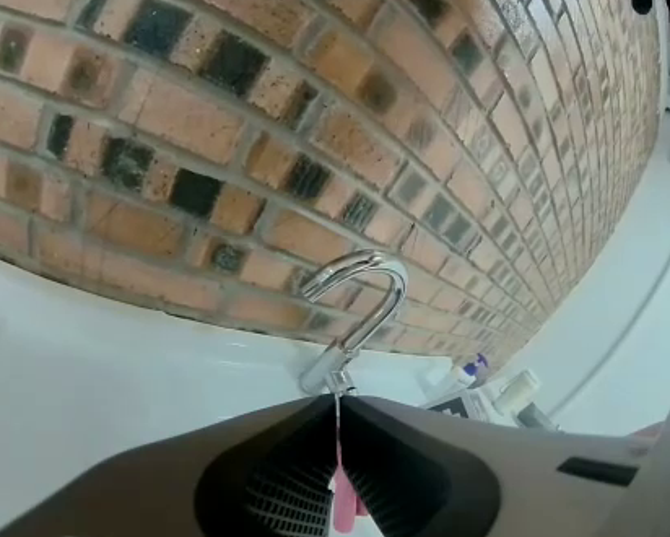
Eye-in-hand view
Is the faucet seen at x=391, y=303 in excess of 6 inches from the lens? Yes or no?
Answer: Yes.
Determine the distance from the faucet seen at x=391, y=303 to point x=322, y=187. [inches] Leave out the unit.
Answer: 6.5
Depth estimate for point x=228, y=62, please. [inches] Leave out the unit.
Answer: 6.6
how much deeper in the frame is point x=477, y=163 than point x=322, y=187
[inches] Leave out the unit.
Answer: 2.1
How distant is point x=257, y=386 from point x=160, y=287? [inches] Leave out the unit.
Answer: 7.6
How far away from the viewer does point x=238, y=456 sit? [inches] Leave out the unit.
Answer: 2.3
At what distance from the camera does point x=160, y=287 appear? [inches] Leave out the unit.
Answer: 10.4
